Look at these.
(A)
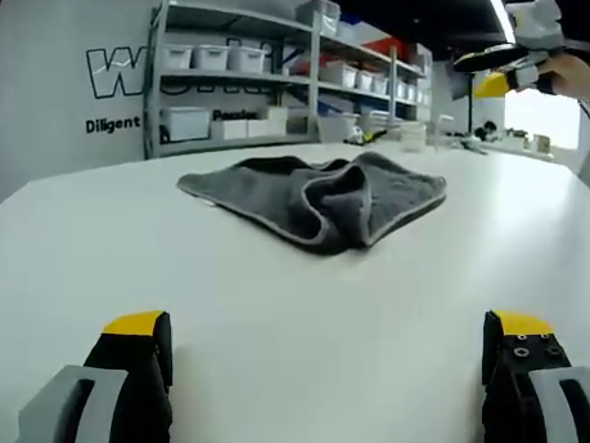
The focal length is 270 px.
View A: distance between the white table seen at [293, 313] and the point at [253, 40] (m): 3.1
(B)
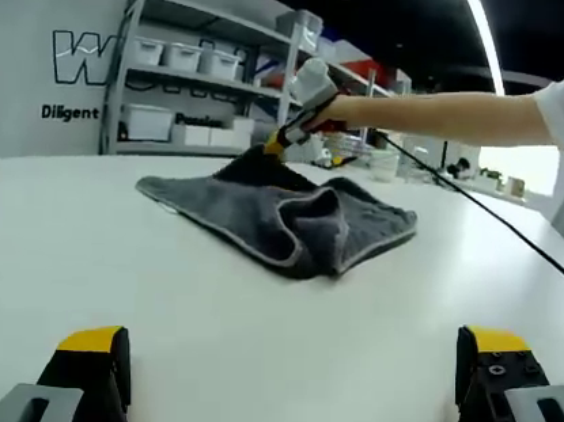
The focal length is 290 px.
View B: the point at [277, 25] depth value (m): 2.7
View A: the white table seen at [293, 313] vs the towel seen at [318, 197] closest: white table
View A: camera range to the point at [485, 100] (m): 4.5
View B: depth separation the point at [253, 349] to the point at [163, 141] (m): 2.0
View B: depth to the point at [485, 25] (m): 2.1
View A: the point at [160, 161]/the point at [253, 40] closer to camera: point at [160, 161]
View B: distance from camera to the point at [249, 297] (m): 0.2
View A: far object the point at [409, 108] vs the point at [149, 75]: point at [409, 108]
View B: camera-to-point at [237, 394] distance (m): 0.1
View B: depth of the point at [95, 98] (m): 1.9
